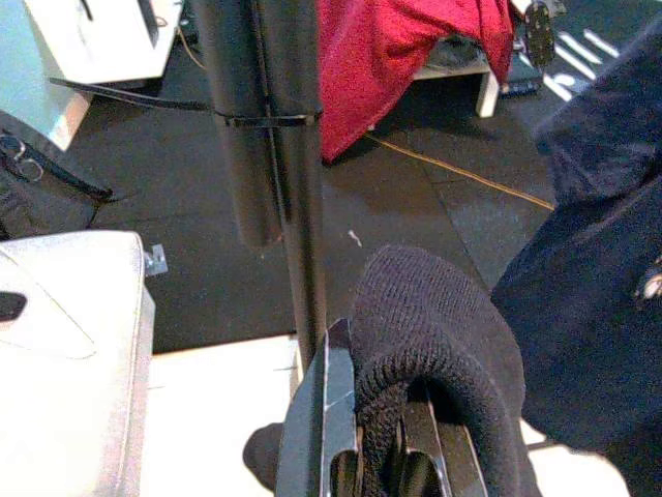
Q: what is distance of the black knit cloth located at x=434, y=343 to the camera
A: 70 millimeters
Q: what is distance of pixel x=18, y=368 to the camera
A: 562 millimeters
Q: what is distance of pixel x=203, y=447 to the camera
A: 841 millimeters
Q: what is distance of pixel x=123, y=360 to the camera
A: 591 millimeters
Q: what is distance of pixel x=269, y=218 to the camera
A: 162 millimeters
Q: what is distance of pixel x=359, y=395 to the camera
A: 70 millimeters
